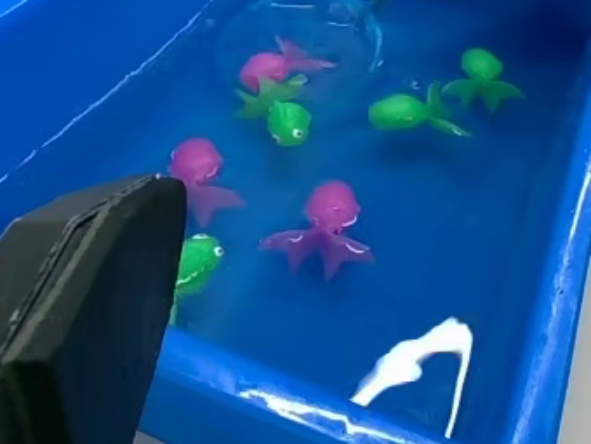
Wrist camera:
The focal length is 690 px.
[request] Which of the surface at (353, 439) and the surface at (113, 303) is at the greater distance from the camera?
[reply] surface at (353, 439)
[request] depth from camera for the surface at (235, 404)
[m]
[reply] 0.139
[request] How far does the surface at (235, 404) sit from the surface at (353, 439)? [m]
[reply] 0.024
[request] Which object has the greater depth, the surface at (40, 305) or the surface at (525, 329)?
[reply] surface at (525, 329)
[request] distance camera the surface at (424, 54)
[m]
[reply] 0.318
[request] Work out how far the surface at (471, 361) is from the camera's viewpoint. [m]
[reply] 0.215
